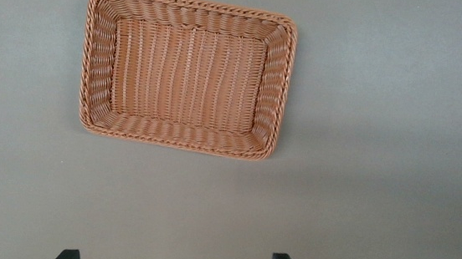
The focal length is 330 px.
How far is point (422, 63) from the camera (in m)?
0.587
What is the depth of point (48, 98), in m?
0.619
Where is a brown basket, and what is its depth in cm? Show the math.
Position in the image: (183, 73)
Endpoints: (84, 55), (287, 91)
Size in the image = √((287 - 84)² + (91 - 55)²) = 206 px
Physical size ≈ 34.4 cm
Depth = focal length × physical size / size in the image = 330 × 34.4 / 206 = 55.1 cm
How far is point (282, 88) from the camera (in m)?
0.540
